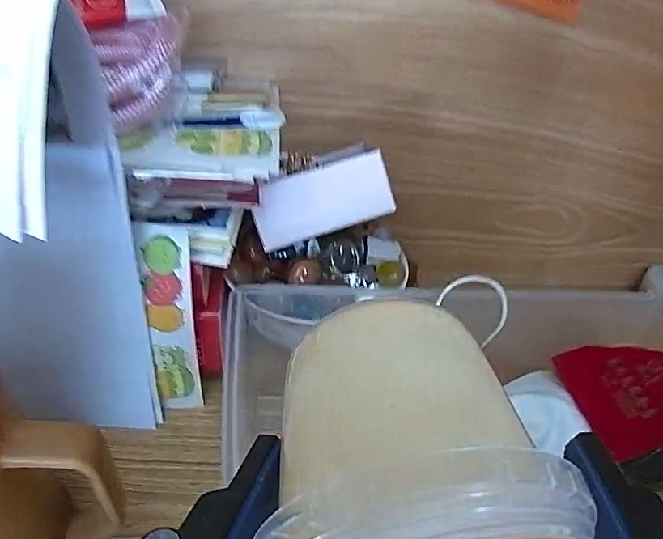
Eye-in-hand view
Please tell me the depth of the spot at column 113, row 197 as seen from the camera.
Roughly 0.174 m.
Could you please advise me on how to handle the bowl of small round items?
Please keep the bowl level and lift it gently so the small round items don't roll out.
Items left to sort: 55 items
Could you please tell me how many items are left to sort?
There are 55 items left to sort.
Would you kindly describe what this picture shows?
A gripper holds a cream-coloured object with a clear plastic rim above a wood-grain surface cluttered with papers, fruit stickers, a bowl of round beads or marbles and a clear plastic box.
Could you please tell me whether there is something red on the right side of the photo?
Yes, there is a red item on the right side.
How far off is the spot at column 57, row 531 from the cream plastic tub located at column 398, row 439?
Roughly 0.163 m.
